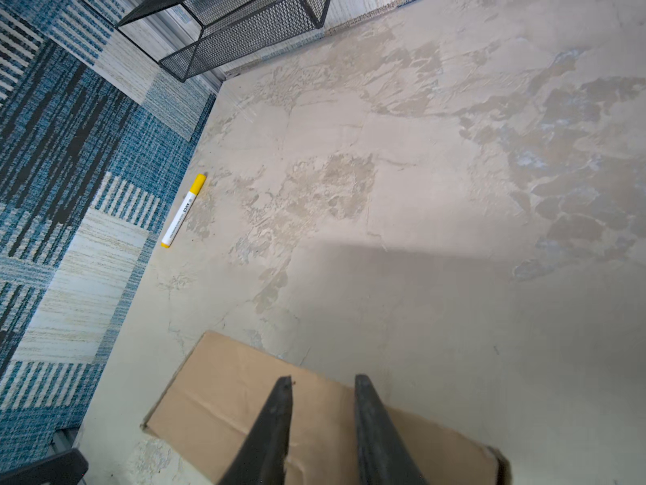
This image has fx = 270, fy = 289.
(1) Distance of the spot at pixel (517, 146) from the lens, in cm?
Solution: 23.8 cm
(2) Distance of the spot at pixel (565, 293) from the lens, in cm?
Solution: 19.0 cm
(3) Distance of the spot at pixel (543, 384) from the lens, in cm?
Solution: 18.1 cm
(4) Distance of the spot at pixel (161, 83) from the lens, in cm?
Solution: 57.0 cm
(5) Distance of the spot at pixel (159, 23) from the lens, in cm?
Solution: 53.0 cm
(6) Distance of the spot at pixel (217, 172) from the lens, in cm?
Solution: 48.8 cm
